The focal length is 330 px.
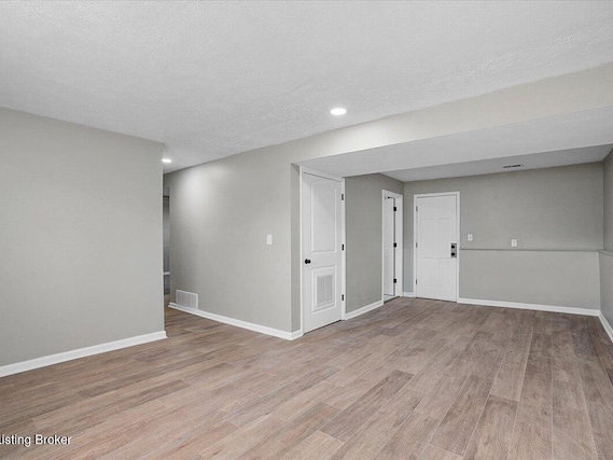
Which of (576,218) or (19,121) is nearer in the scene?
(19,121)

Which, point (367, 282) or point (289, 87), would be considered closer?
point (289, 87)

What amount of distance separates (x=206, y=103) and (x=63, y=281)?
236 centimetres

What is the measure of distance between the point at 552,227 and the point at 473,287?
5.29 feet

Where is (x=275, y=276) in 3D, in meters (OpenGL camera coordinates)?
(-0.42, -0.61, -4.34)

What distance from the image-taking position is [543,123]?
267cm

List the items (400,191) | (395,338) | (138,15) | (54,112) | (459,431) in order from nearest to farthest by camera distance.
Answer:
(138,15) < (459,431) < (54,112) < (395,338) < (400,191)

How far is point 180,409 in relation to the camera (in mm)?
2454

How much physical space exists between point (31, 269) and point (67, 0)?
2.63m

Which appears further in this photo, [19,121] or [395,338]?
[395,338]

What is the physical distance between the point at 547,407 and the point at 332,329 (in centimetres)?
252

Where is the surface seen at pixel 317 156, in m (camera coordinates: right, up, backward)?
(0.12, 0.86, -3.87)

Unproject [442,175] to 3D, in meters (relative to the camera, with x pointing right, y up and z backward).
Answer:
(2.54, 1.03, -6.30)

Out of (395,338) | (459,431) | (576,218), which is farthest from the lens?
(576,218)

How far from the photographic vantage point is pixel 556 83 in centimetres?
252

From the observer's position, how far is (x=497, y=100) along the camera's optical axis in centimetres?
274

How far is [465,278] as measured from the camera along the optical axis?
636 centimetres

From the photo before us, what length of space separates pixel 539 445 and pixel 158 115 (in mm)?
3991

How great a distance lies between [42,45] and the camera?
2034 mm

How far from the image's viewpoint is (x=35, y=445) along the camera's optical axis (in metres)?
2.02

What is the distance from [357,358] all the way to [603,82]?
306 centimetres

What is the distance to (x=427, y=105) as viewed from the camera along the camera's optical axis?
302 cm

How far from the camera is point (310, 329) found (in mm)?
4473
